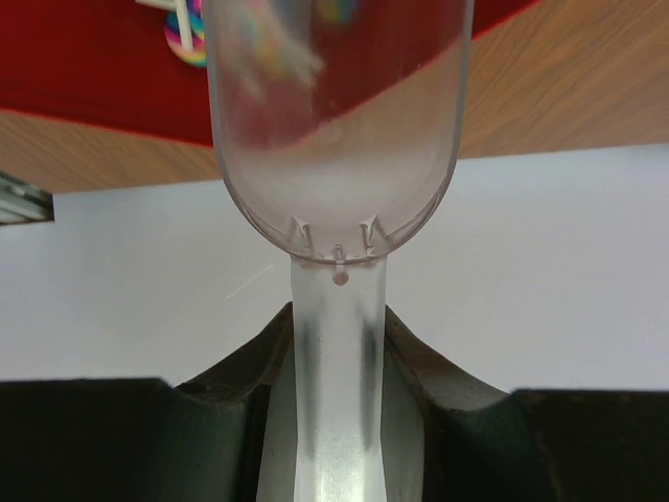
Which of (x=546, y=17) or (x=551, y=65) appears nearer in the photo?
(x=546, y=17)

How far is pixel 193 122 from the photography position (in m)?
0.182

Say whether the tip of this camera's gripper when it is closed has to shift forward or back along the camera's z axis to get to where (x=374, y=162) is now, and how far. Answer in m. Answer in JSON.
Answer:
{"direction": "back", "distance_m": 0.061}

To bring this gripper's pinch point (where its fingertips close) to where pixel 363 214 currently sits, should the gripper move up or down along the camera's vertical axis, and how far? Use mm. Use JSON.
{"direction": "up", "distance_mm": 27}

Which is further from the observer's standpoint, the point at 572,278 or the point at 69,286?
the point at 572,278

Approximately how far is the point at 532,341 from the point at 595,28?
345 millimetres

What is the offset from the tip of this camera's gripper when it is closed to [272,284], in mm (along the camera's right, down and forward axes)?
(-73, 11, 286)

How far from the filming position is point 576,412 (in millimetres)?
33

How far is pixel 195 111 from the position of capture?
0.182 m

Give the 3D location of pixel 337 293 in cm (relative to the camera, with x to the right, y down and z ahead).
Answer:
(-0.1, 0.8, 9.7)

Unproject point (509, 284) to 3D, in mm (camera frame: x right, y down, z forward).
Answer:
(191, 31, 471)

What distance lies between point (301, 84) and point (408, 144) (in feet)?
0.084

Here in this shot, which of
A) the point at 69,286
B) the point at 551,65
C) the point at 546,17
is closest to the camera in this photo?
the point at 546,17

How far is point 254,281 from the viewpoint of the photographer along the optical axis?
43.4 centimetres

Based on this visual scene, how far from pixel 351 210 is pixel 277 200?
1.6 cm

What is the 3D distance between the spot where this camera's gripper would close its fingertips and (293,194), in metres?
0.070

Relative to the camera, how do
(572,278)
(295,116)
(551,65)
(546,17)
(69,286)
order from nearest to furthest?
(295,116), (546,17), (551,65), (69,286), (572,278)

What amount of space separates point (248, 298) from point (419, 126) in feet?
1.210

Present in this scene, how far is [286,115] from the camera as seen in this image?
83mm

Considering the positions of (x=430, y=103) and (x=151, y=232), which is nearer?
(x=430, y=103)

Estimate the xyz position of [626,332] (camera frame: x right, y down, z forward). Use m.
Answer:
(0.339, 0.089, 0.485)

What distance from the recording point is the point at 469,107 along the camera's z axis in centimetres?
28.8

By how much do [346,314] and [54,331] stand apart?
427mm

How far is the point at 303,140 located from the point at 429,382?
2.12 inches

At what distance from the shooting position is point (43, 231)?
1.364ft

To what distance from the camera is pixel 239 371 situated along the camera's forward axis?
0.080 m

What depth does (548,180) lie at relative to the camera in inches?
19.39
